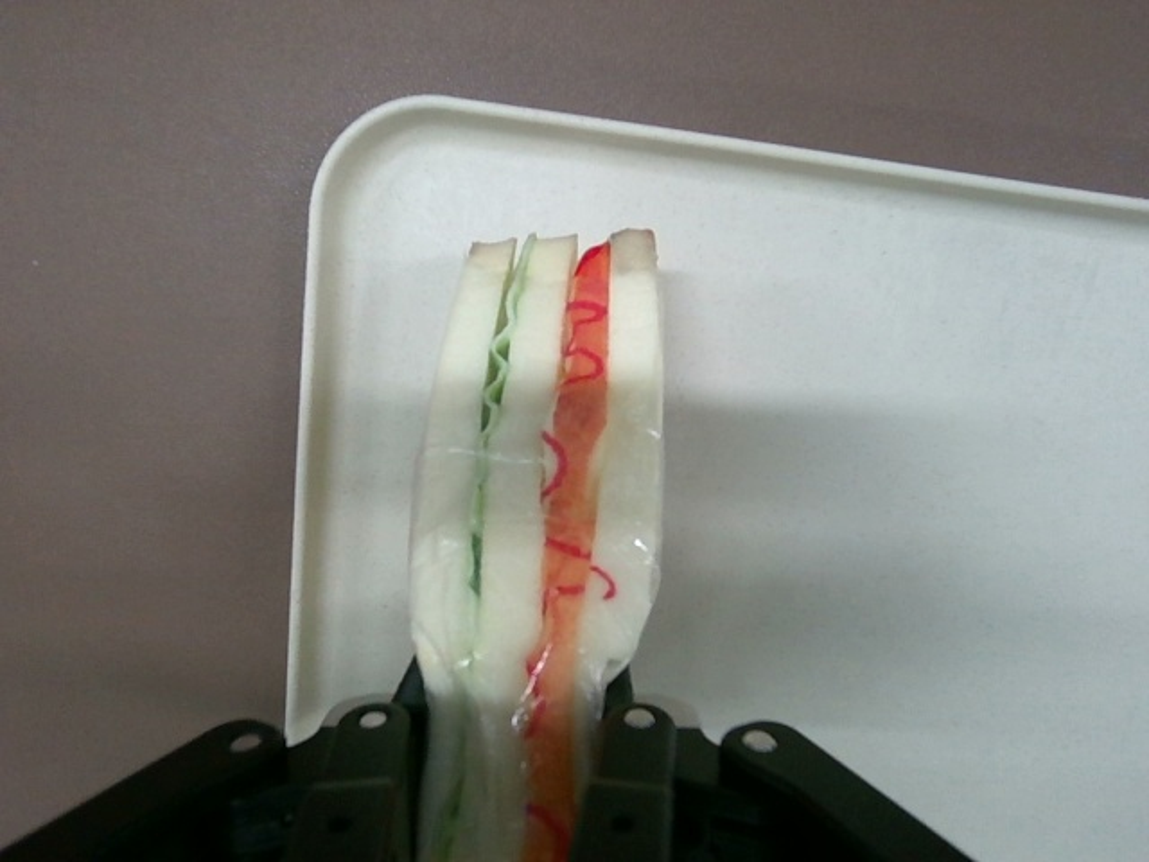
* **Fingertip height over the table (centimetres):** 6.1
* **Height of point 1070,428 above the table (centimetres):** 0.0
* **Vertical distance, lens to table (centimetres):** 21.2
